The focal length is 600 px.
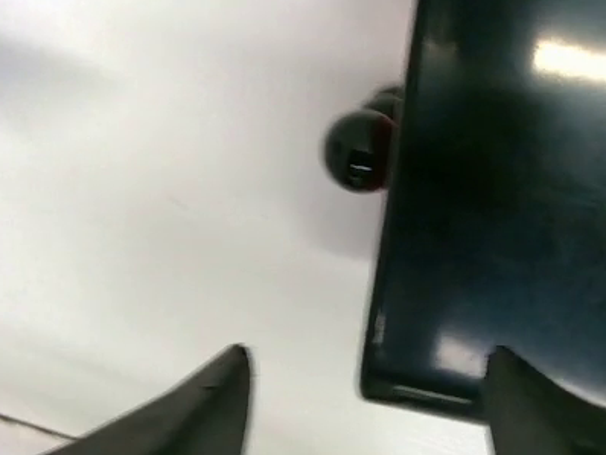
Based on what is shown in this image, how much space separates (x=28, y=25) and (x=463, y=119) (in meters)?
0.331

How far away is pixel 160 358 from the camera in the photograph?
0.463 metres

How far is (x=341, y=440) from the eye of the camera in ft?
1.459

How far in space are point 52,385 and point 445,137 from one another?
0.431 metres

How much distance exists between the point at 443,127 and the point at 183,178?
262 millimetres

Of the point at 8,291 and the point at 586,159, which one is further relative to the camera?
the point at 8,291

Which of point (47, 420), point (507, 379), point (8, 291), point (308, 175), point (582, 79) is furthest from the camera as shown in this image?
point (47, 420)

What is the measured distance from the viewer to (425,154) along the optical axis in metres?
0.183

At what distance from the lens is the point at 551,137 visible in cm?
17.1

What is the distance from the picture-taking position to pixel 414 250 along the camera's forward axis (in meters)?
0.193

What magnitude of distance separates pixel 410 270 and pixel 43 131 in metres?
0.321

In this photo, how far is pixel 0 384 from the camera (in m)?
0.513

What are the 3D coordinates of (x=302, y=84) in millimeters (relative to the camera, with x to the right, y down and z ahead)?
(1, -86, 371)

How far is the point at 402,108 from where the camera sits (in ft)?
0.599

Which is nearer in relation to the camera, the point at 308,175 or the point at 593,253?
the point at 593,253

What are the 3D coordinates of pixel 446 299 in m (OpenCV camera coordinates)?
(0.048, 0.024, 0.195)

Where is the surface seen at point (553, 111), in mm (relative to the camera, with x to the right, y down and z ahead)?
(73, -34, 168)

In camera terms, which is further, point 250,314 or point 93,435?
point 250,314

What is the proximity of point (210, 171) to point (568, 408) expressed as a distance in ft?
1.094

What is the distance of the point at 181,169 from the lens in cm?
41.0

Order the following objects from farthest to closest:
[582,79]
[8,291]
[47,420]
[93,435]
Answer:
[47,420] → [8,291] → [582,79] → [93,435]

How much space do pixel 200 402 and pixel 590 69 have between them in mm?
136

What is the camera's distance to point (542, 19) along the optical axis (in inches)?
6.39
